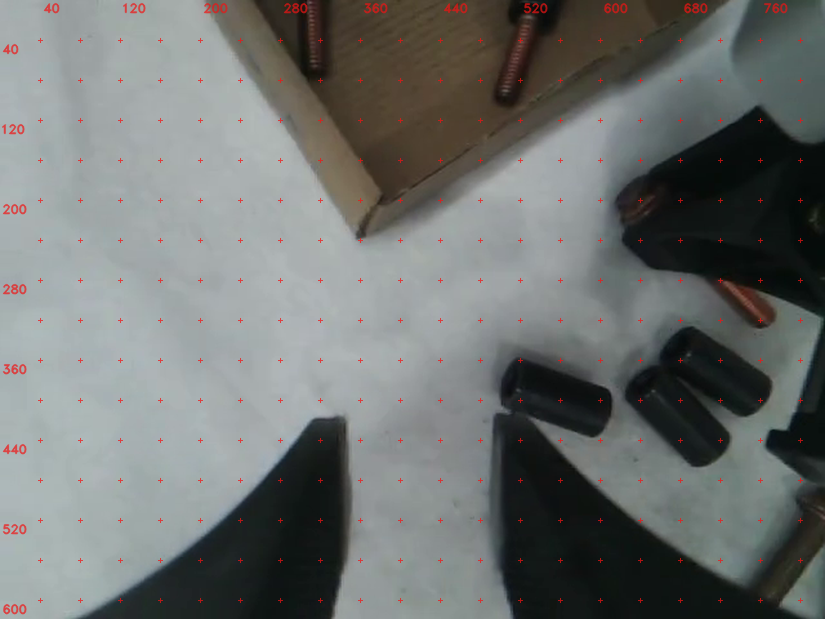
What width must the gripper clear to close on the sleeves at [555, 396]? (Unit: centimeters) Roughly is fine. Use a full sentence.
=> The sleeves at [555, 396] is roughly 2 cm across.
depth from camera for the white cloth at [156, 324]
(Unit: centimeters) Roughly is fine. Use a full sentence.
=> The depth of the white cloth at [156, 324] is 20 cm.
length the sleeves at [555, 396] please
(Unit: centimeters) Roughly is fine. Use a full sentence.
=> The span of the sleeves at [555, 396] along its longest direction is 4 cm.
